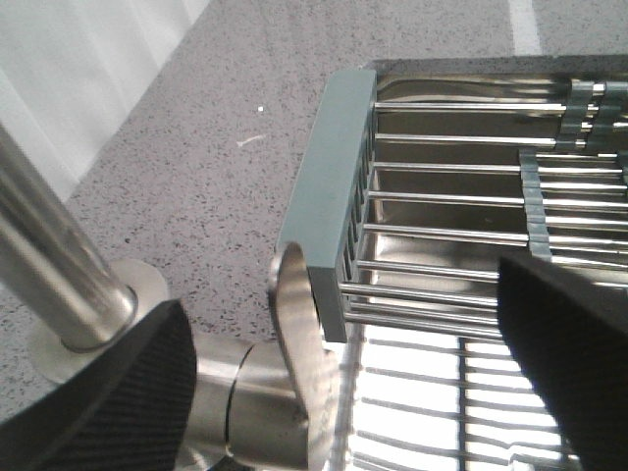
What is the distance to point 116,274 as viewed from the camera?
0.526 feet

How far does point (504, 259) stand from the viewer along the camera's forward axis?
0.367 ft

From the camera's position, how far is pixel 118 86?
15.44 inches

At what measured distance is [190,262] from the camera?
0.275m

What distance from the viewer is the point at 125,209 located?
0.311 m

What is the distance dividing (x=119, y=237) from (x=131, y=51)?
0.194 m

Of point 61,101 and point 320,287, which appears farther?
point 61,101

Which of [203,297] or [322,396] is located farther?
[203,297]

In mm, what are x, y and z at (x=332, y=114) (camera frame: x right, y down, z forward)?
(21, -66, 316)

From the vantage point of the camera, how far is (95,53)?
1.210 feet

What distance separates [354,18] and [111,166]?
0.845ft

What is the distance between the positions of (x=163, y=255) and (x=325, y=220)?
0.098 m

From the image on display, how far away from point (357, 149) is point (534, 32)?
0.727ft

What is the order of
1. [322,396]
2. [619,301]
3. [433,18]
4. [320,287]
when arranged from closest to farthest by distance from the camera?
[619,301]
[322,396]
[320,287]
[433,18]

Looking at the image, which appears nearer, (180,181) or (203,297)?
(203,297)

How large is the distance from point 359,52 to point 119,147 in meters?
0.208

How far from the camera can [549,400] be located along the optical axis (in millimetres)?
99

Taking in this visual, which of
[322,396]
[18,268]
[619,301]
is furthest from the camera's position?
[322,396]

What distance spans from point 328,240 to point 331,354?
0.200 ft

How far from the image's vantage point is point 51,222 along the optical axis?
123 mm

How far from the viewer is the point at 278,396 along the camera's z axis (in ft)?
0.550

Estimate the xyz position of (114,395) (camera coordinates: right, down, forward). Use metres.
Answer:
(-0.029, 0.029, 0.077)

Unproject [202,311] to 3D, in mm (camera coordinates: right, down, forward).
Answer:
(-52, 51, 255)
